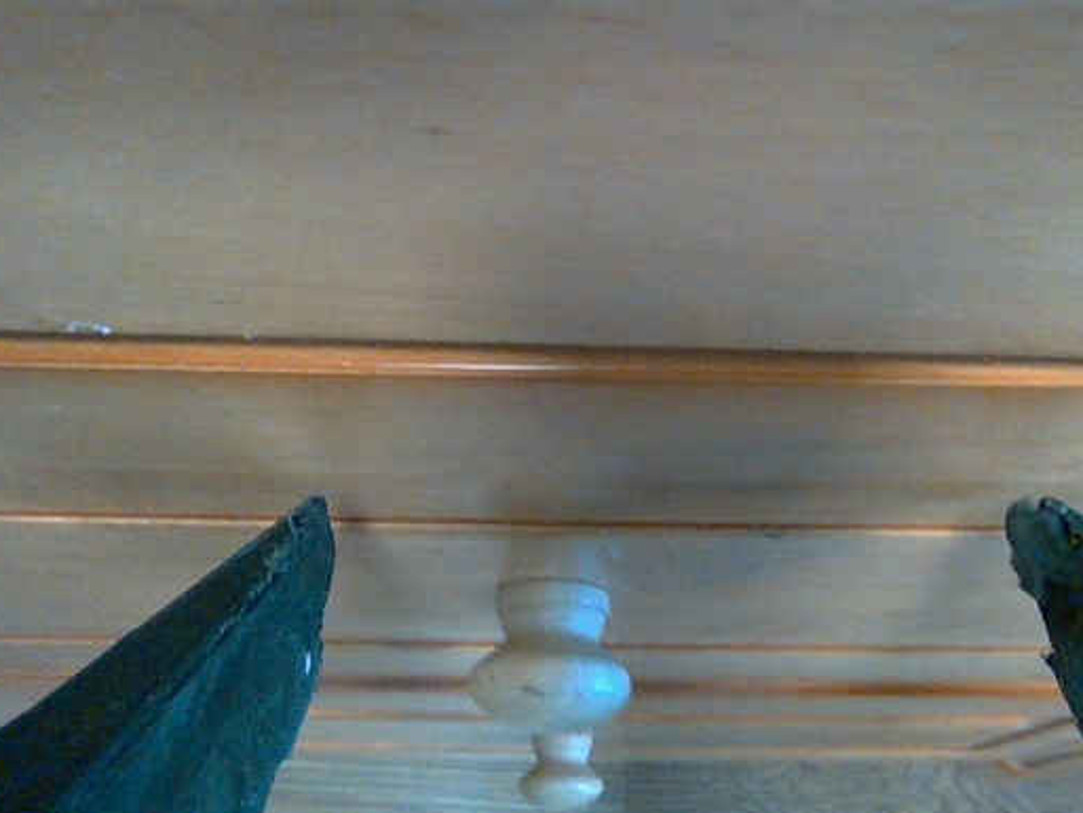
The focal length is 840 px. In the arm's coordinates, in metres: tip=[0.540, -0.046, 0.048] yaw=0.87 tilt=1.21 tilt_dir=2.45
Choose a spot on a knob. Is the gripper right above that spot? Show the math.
Knob: pixel (552, 678)
Where the gripper would land: (663, 519)
Gap right in the picture ≈ -0.015 m
Gap up in the picture ≈ -0.009 m
Picture right, in the arm's axes = (cos(yaw), sin(yaw)) = (cos(0.87), sin(0.87)) = (0.645, 0.764)
Picture up, in the arm's axes = (-sin(yaw), cos(yaw)) = (-0.764, 0.645)
Move = gap right × picture right + gap up × picture up = -0.015 × (0.645, 0.764) + (-0.009) × (-0.764, 0.645) = (-0.003, -0.017) m
New position = tip + move = (0.540, -0.046) + (-0.003, -0.017) = (0.537, -0.063) m
Distance to move = √((-0.003)² + (-0.017)²) = 0.017 m
Lined up (within 0.02 m)? 0.017 < 0.02, so yes
